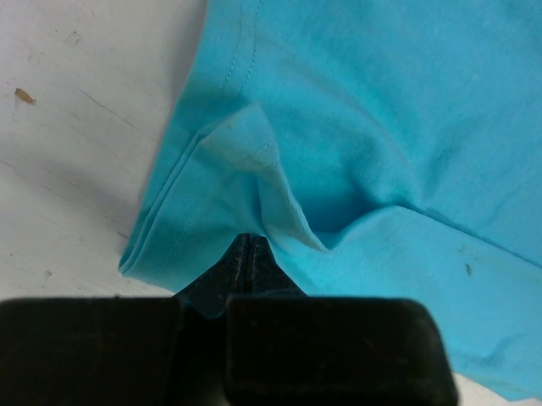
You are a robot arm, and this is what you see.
Query: Say which is more distant from the camera: pixel column 249, row 63 or pixel column 217, row 290.
Result: pixel column 249, row 63
Query: Is it more than 9 cm from the camera to pixel column 135, row 119?
Result: yes
Query: Pixel column 350, row 209 closer than pixel column 121, row 151?
Result: no
